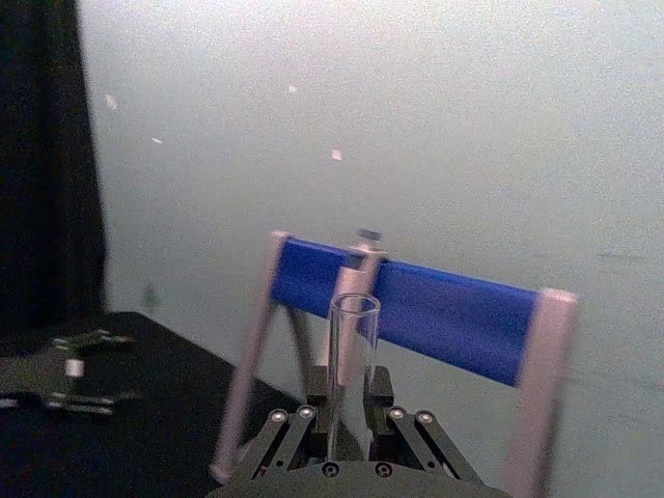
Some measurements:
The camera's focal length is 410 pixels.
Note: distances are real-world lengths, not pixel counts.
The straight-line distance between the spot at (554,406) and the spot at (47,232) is 41.2 inches.
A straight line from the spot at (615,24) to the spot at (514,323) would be 10.1 inches long.
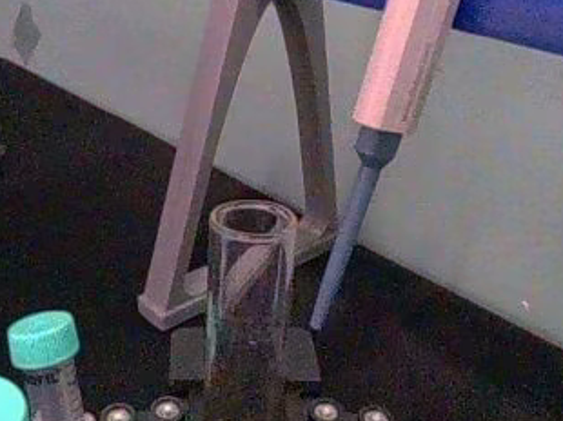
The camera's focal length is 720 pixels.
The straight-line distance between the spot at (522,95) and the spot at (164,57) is 13.4 inches.
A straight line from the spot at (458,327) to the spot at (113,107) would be 16.8 inches long.
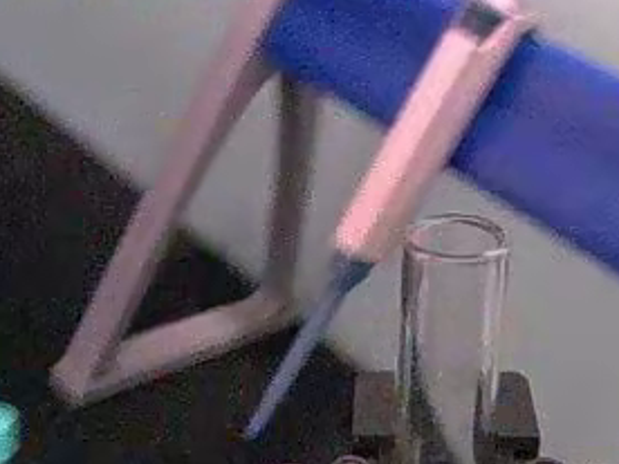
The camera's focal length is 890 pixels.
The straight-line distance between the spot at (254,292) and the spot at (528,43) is 12.8 inches.
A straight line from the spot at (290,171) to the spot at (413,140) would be 7.3 inches long.
